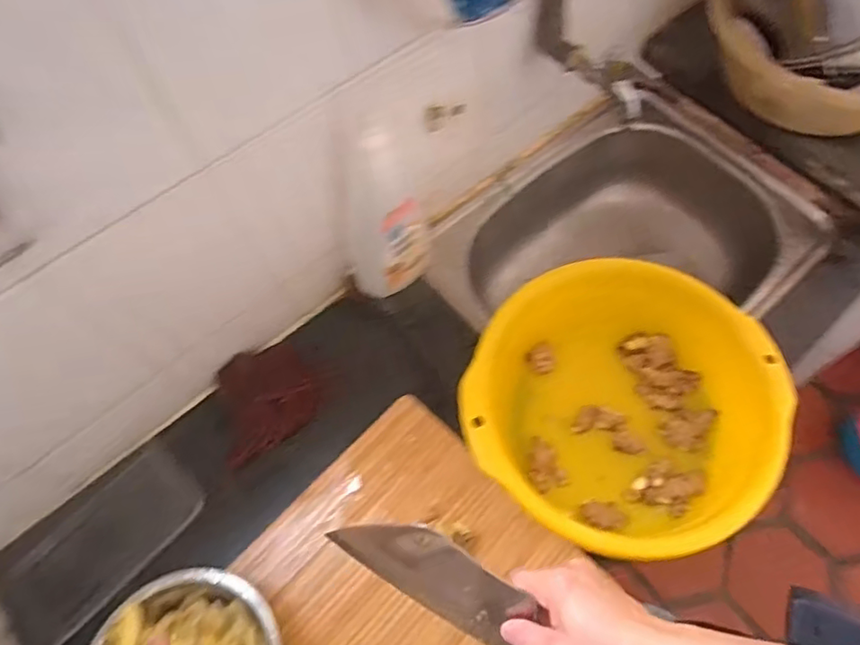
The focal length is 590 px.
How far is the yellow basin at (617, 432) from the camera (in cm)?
61.8
